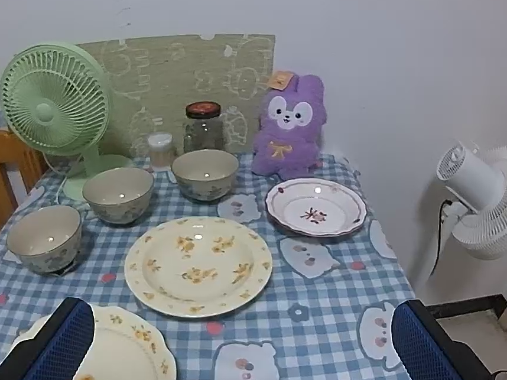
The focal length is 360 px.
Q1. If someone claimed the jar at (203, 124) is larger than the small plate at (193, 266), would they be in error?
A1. yes

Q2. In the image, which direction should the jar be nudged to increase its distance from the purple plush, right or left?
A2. left

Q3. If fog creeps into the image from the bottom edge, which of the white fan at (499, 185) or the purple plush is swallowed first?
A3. the white fan

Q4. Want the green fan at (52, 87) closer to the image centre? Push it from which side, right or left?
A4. left

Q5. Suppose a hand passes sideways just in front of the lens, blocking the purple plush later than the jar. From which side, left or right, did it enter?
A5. left

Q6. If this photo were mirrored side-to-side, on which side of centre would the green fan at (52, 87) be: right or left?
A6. right

